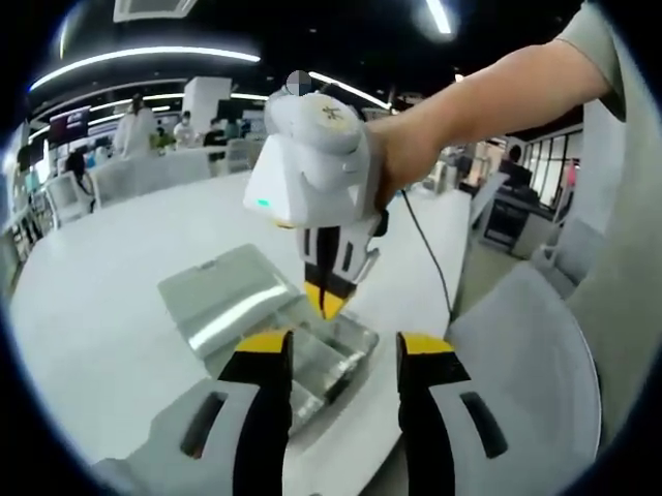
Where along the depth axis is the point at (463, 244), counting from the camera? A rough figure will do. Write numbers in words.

sixty-one centimetres

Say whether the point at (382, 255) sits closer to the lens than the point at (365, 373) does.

no

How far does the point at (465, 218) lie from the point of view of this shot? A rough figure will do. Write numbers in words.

eighty-eight centimetres

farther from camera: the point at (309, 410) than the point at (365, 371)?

no

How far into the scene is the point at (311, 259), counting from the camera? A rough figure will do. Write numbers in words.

twenty centimetres

